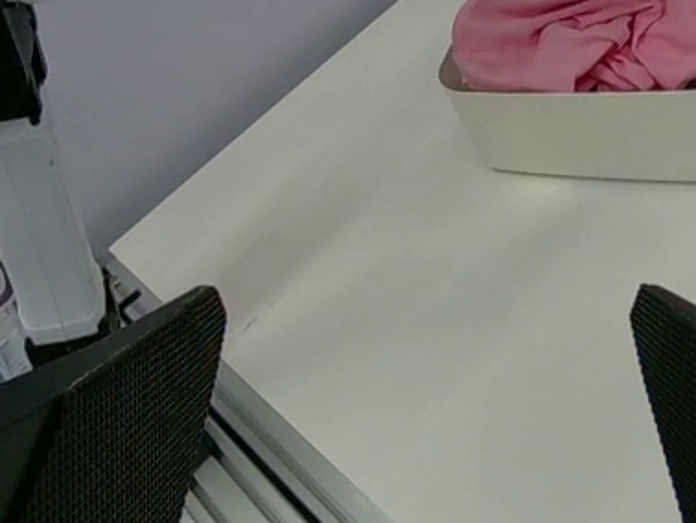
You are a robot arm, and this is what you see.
- Tell me which of the spot at pixel 255,70 and the spot at pixel 382,282 sits nearer to the lens.
[A] the spot at pixel 255,70
[B] the spot at pixel 382,282
- B
- Which is closer to the camera if you compare the tub located at 608,144 and the spot at pixel 170,78?
[A] the tub located at 608,144
[B] the spot at pixel 170,78
- A
- depth of the spot at pixel 483,448
[A] 859 millimetres
[B] 536 millimetres
- B
- How far back is the spot at pixel 243,420 relative to the spot at pixel 685,284, as seen by the camera?
[A] 37 millimetres
[B] 110 millimetres
[C] 64 millimetres
- B
- I need to know if the spot at pixel 383,350 is closer than 400 millimetres to the camera.
[A] No
[B] Yes
- A
- Distance of the spot at pixel 170,78 relative to the tub located at 608,144?
[A] 1028 millimetres
[B] 565 millimetres
- B
- The spot at pixel 255,70 from the spot at pixel 483,448, distance?
[A] 300 millimetres
[B] 642 millimetres
[C] 140 millimetres
- B
